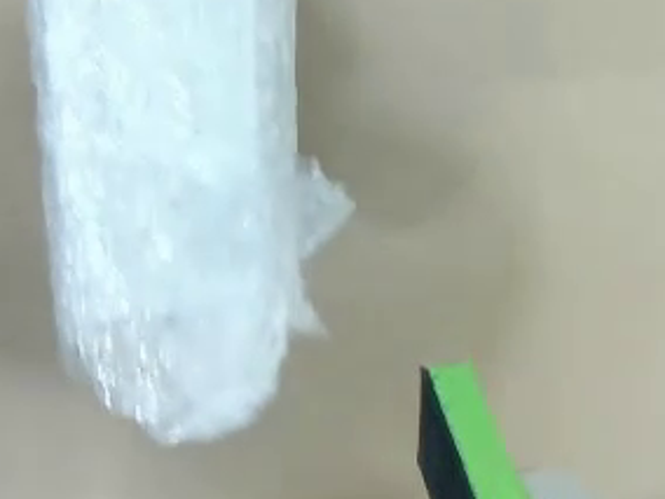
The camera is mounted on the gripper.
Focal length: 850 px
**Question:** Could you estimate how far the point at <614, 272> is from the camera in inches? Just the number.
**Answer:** 11.5

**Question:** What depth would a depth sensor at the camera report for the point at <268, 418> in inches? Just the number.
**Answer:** 11.8

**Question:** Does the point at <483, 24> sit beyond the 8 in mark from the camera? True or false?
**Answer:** true

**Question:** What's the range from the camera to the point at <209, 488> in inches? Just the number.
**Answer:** 12.1

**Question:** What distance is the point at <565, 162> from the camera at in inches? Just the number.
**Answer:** 10.8

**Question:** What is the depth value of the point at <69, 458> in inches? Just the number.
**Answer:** 11.8

